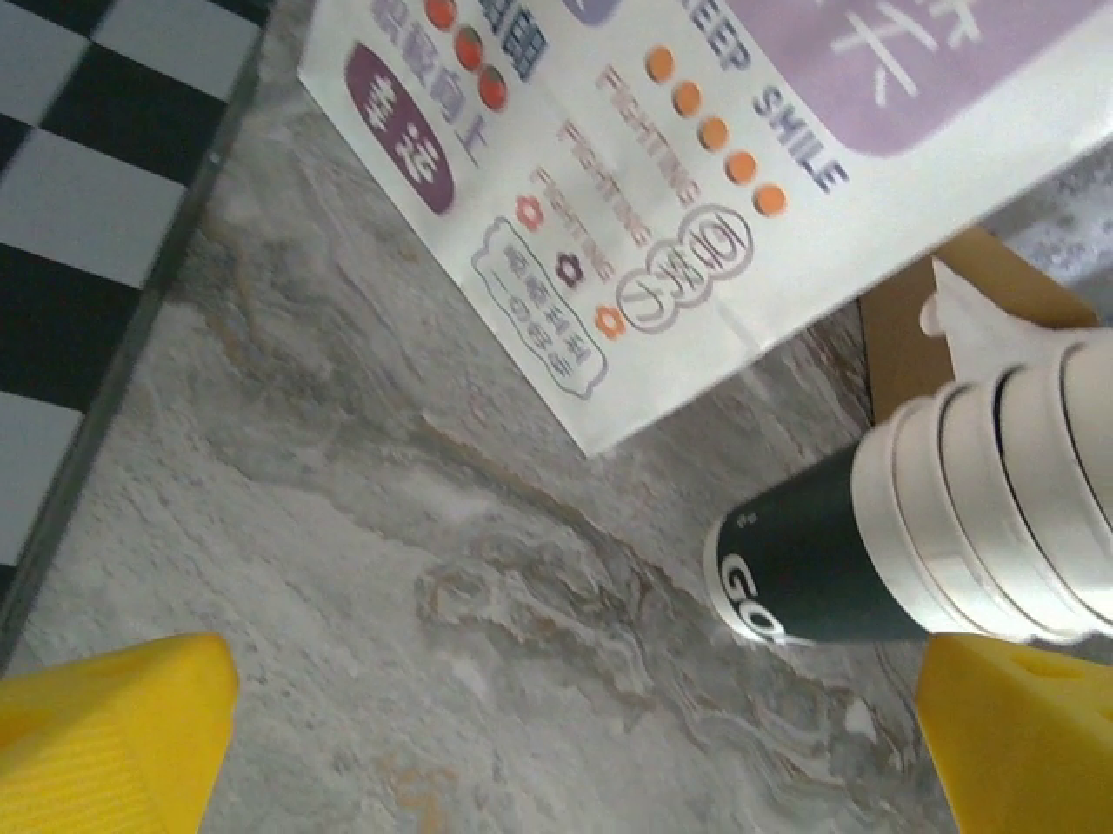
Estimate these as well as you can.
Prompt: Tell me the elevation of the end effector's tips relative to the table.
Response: The drop is 15.2 cm.

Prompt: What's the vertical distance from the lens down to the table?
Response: The camera is at 23.7 cm.

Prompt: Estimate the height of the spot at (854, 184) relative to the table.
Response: It's 16.3 cm up.

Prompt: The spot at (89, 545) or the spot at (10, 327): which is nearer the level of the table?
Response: It's the spot at (89, 545).

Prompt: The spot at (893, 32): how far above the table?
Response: Its height is 19.0 cm.

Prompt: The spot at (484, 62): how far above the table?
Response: It's 9.2 cm up.

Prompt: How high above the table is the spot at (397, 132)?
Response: It's 3.3 cm up.

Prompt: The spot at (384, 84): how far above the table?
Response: It's 4.4 cm up.

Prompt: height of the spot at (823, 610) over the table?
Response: It's 6.1 cm up.

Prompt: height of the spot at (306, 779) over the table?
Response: Its height is 0.0 cm.

